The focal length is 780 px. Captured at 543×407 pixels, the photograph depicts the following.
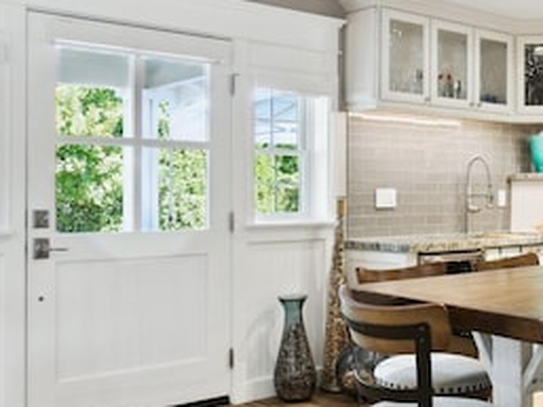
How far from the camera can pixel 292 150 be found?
5054mm

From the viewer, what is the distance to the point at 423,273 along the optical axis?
119 inches

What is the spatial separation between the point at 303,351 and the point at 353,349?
0.32m

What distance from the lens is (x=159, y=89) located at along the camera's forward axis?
4559 mm

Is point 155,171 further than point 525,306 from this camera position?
Yes

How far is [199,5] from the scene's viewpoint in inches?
181

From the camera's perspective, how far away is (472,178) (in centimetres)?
586

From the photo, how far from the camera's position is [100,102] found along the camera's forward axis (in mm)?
4400

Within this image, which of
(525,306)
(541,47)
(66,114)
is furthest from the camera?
(541,47)

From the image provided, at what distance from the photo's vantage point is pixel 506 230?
19.6ft

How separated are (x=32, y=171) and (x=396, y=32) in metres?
2.37

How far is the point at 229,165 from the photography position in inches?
186

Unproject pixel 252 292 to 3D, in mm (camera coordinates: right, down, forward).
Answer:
(-101, 538, 4854)

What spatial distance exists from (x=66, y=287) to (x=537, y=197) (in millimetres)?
3526

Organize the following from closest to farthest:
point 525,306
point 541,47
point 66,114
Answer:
point 525,306, point 66,114, point 541,47

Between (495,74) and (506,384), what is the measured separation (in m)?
3.78

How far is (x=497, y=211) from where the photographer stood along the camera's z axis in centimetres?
600

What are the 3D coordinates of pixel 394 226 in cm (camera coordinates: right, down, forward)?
(86, 16, 546)

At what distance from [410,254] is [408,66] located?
4.32 feet

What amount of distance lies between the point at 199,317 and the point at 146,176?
2.86 feet

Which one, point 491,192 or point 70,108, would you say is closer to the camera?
point 70,108

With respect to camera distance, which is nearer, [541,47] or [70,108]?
[70,108]

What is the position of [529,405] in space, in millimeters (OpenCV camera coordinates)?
(761, 604, 2237)
